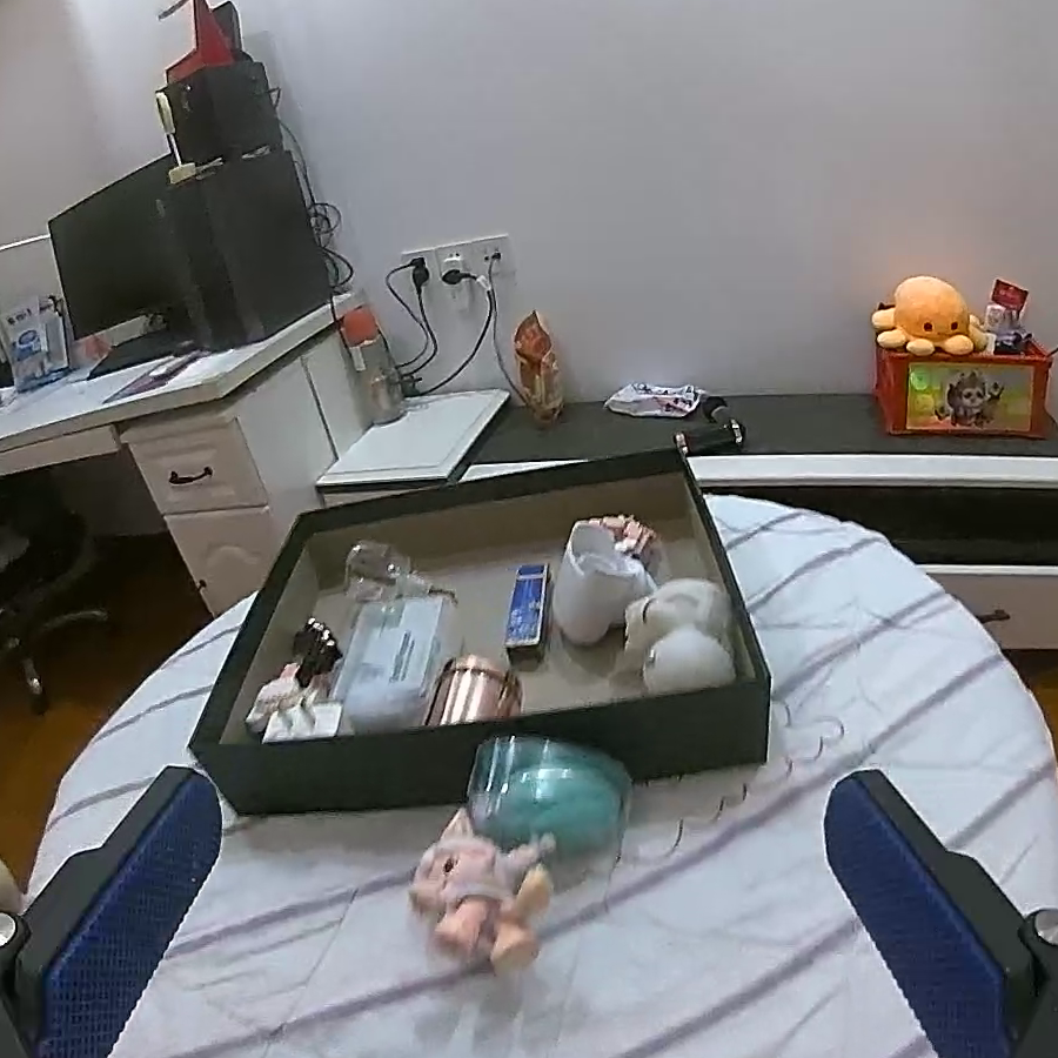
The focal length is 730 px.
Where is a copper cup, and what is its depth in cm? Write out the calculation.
Pixel: (480, 684)
Opposite edges: (433, 692), (519, 684)
Span in pixels = √((519 - 433)² + (692 - 684)²) = 86 px
Physical span ≈ 4.1 cm
Depth = focal length · physical span / span in pixels = 730 · 4.1 / 86 = 34.8 cm
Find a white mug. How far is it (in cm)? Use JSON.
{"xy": [594, 578], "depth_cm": 37.5}
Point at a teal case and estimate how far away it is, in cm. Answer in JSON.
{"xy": [556, 790], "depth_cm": 28.1}
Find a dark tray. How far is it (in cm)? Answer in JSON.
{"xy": [415, 767], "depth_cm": 31.5}
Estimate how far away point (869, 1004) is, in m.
0.203
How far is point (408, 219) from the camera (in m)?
1.391
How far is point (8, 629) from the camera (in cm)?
165.7
